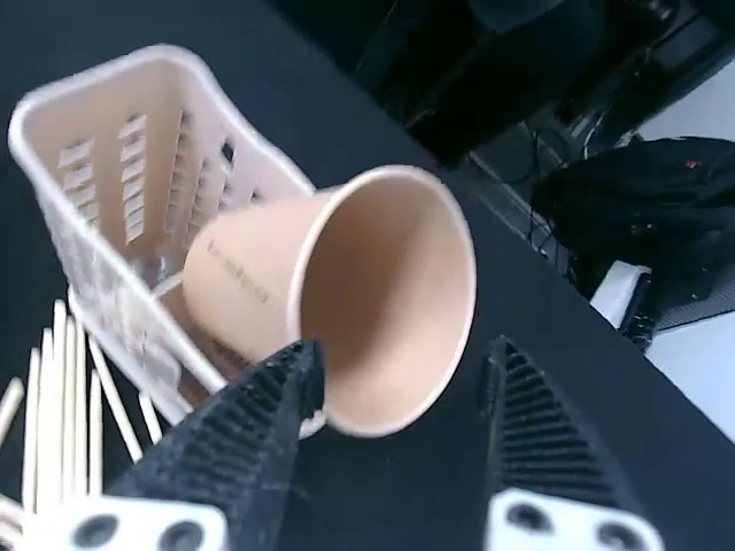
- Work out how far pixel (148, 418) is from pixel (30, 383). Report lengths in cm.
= 6.5
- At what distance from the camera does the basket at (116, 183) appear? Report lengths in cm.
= 25.6
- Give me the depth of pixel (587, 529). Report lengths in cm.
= 7.4
